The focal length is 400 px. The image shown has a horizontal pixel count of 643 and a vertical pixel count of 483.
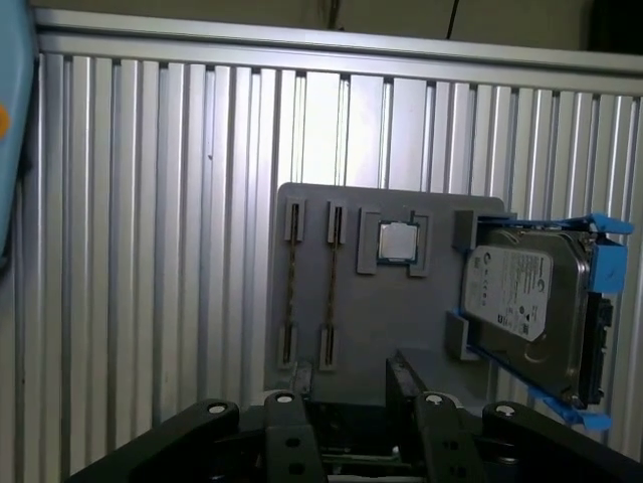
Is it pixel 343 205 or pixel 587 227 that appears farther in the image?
pixel 343 205

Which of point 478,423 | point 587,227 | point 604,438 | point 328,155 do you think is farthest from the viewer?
point 604,438

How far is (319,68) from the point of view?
0.348 metres

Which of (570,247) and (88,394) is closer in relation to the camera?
(570,247)

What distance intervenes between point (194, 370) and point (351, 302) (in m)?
0.156

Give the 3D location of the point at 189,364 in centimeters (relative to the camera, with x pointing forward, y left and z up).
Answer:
(35.9, 12.1, -10.8)

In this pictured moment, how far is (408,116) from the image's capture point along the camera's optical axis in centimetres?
35.7

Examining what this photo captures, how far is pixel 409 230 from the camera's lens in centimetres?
34.4

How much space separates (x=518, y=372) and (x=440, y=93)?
0.797 feet

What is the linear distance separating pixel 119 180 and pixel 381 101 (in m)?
0.242

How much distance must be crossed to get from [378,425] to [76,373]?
270 millimetres

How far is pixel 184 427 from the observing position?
0.311ft

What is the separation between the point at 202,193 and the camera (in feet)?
1.150

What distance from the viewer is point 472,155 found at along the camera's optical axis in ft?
1.192

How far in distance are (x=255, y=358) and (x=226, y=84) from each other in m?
0.246

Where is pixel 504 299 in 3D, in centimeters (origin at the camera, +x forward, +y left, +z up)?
(28.9, -13.4, -3.9)

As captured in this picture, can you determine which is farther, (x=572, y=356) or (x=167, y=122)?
(x=167, y=122)

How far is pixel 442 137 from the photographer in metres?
0.360

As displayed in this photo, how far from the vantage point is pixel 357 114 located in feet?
1.162

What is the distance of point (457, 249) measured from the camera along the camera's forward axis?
0.358 metres

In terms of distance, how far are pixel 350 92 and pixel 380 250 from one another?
0.470 feet

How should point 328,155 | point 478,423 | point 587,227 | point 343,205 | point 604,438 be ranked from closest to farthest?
point 478,423
point 587,227
point 343,205
point 328,155
point 604,438

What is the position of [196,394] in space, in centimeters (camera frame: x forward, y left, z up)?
(36.0, 11.5, -13.5)
